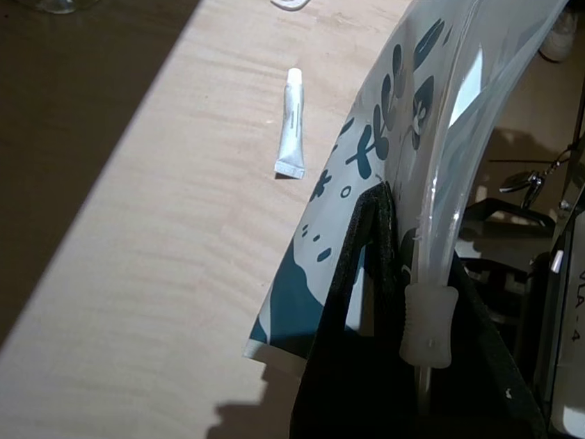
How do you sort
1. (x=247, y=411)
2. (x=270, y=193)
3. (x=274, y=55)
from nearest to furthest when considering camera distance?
(x=247, y=411) < (x=270, y=193) < (x=274, y=55)

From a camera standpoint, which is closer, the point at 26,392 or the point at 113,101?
the point at 26,392

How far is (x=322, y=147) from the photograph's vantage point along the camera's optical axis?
0.288 m

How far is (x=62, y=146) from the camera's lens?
287 mm

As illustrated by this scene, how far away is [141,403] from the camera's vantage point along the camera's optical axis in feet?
0.792

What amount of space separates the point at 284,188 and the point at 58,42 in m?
0.176

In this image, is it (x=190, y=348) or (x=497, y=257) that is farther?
(x=497, y=257)

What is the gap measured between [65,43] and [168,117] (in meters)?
0.087

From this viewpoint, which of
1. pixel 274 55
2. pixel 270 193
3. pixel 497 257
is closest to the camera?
pixel 270 193

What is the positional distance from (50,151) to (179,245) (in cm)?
9.7

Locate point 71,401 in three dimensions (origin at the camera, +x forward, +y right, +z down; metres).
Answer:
(0.243, -0.109, 0.091)

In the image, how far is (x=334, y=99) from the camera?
0.976 ft

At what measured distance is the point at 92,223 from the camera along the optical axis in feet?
0.892

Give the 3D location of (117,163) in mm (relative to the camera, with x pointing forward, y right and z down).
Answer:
(283, -102, -33)

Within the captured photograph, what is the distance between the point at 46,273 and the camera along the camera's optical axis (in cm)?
26.3

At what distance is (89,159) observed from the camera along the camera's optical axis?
28.4 centimetres

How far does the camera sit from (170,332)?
252mm

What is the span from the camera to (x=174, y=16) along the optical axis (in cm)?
31.7

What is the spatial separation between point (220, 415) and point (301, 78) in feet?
0.666

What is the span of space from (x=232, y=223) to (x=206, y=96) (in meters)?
0.088

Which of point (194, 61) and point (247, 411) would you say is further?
point (194, 61)

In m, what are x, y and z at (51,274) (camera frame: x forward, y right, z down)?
(0.263, -0.128, 0.030)

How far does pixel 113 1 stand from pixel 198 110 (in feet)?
0.336
